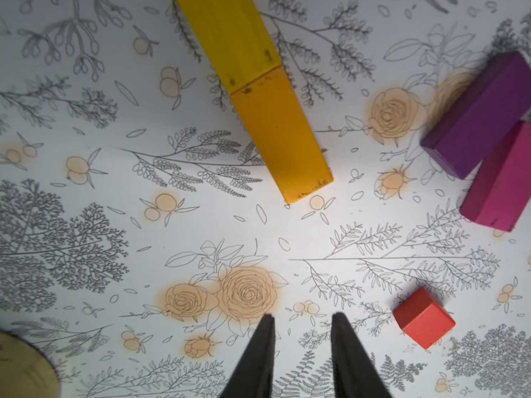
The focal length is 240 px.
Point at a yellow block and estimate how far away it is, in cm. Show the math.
Pixel: (228, 31)
Edges: (196, 36), (253, 5)
Apparent size = √((253 - 196)² + (36 - 5)²) = 65 px
Actual size ≈ 2.8 cm
Depth = focal length × actual size / apparent size = 240 × 2.8 / 65 = 10.3 cm
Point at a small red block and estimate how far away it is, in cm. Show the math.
Pixel: (424, 318)
Edges: (406, 334), (438, 305)
Apparent size = √((438 - 406)² + (334 - 305)²) = 43 px
Actual size ≈ 3.0 cm
Depth = focal length × actual size / apparent size = 240 × 3.0 / 43 = 16.7 cm
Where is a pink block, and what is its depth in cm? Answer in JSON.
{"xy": [509, 175], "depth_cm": 13.9}
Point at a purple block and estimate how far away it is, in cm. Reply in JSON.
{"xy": [484, 113], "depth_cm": 12.7}
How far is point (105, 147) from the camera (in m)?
0.13
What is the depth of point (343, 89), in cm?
13.1
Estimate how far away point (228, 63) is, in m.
0.11
